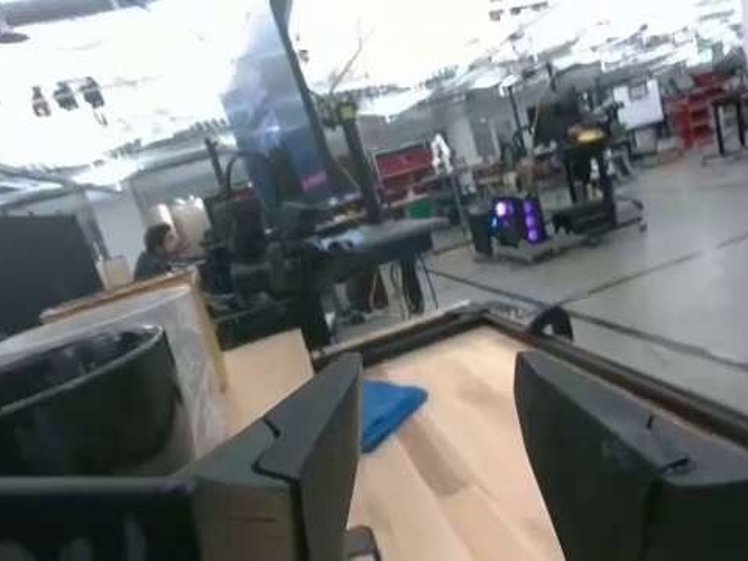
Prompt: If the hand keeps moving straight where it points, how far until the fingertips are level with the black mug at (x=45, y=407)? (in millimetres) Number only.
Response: 23

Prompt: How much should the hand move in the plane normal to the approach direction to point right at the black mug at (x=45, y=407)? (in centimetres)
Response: left: 10.7 / down: 2.6

